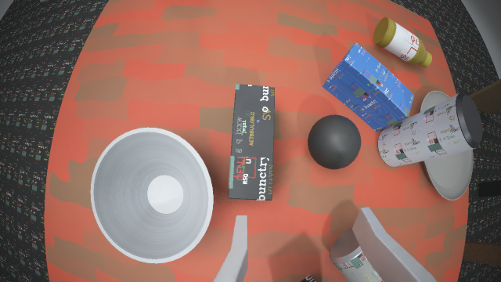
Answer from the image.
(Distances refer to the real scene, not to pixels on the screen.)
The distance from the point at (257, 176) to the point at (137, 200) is 129 mm.
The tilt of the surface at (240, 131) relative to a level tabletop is 0°.
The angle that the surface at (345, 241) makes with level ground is 90°.
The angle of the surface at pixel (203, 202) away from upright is 29°.
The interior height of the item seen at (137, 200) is 55 mm.
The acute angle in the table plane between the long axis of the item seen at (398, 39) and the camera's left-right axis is 19°.
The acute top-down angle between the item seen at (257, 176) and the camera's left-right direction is 87°.
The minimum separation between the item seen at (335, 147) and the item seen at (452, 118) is 50 mm.
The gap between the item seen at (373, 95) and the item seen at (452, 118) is 5 mm.
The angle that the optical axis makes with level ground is 76°.
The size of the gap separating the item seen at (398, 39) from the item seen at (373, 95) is 95 mm.
